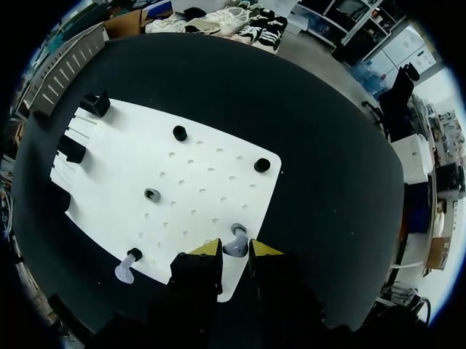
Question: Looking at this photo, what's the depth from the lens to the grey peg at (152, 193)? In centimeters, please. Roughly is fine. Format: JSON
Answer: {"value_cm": 12}

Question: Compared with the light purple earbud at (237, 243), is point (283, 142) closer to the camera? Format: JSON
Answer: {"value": false}

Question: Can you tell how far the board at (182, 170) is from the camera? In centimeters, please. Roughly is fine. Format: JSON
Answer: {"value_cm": 13}

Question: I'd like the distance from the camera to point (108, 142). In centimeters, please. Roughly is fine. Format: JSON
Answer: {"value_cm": 12}

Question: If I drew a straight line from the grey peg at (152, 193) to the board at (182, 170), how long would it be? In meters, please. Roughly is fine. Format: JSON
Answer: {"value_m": 0.03}

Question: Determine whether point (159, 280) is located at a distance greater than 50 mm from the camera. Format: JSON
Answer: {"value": true}

